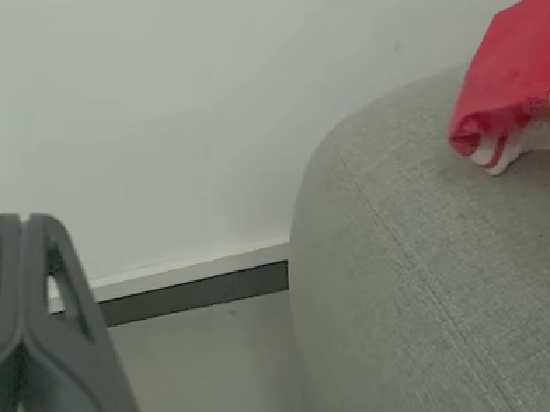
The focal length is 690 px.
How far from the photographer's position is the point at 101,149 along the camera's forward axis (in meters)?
0.702

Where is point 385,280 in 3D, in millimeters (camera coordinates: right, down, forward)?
(50, 37, 376)

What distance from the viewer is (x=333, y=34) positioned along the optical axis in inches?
27.43

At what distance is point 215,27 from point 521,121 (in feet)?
1.244

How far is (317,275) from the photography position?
1.469 feet

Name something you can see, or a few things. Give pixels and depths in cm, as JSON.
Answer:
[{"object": "seat", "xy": [538, 402], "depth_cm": 28.8}]

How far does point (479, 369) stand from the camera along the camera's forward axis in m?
0.312

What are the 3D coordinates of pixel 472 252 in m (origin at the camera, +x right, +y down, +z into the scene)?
(0.082, 0.021, 0.349)

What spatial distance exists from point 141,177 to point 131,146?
3.9cm

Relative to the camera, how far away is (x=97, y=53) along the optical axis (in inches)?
25.49

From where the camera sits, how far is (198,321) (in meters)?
0.824

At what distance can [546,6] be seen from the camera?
0.373 meters

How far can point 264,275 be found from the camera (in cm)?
82.6
